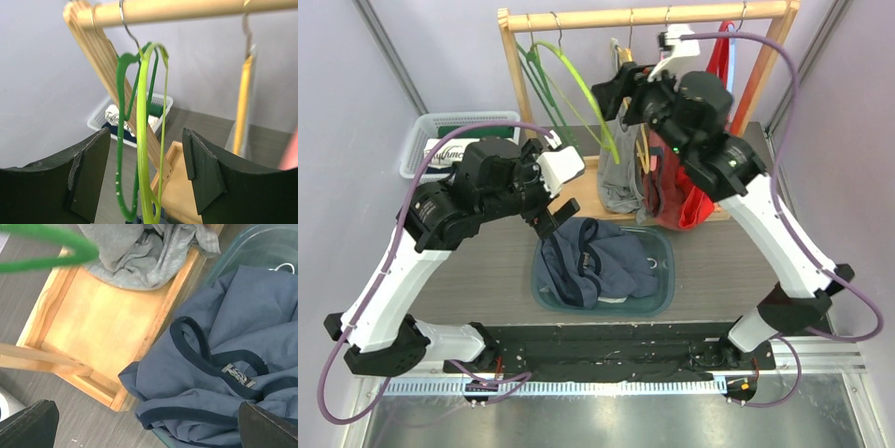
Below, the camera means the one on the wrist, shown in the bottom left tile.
From the viewpoint of this shot, is point (109, 409) under 20 centimetres away? Return JSON. Answer: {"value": false}
What's the distance from my viewpoint to point (9, 332), in centimetres? Return JSON. Answer: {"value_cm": 65.6}
distance from point (172, 264) to point (280, 266), in centimetres? Return JSON. Answer: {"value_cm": 16.9}
